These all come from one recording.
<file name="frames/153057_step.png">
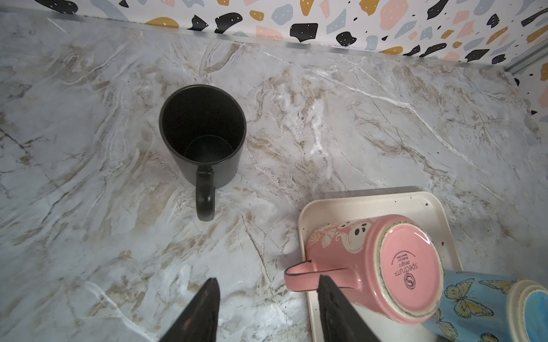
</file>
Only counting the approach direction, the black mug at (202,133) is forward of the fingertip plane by 20.7 cm.
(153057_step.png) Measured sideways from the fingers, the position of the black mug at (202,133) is 9.1 cm to the left.
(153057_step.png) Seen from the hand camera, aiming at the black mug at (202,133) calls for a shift up.
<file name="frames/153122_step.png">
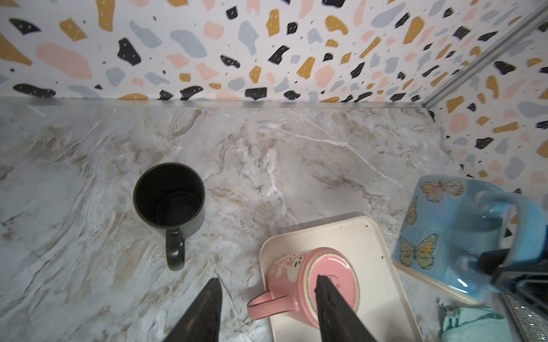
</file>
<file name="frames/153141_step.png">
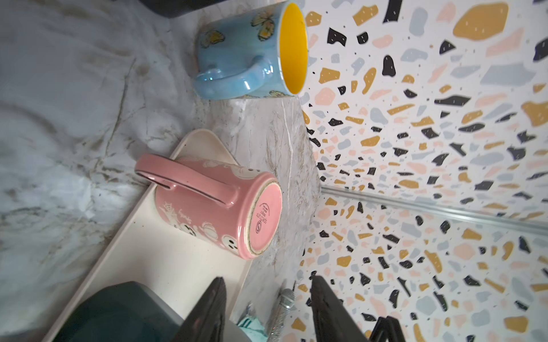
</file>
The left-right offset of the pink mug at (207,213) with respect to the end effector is 5.6 cm to the left.
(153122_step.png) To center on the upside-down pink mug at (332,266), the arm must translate right.
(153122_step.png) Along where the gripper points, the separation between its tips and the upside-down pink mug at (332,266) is 10.7 cm.
